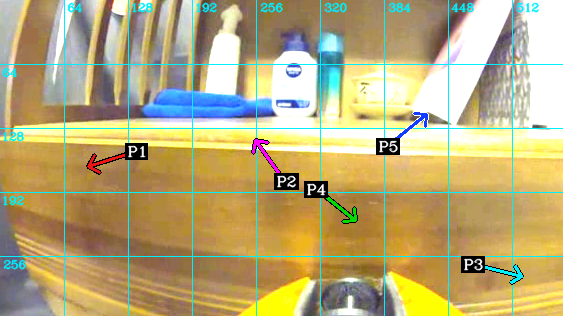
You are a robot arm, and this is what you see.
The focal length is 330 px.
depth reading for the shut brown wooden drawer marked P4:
13.4 cm
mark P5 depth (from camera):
30.8 cm
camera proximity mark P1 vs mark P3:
Mark P3
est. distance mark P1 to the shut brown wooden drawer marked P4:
15.3 cm
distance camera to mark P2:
14.5 cm
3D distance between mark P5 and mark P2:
23.2 cm
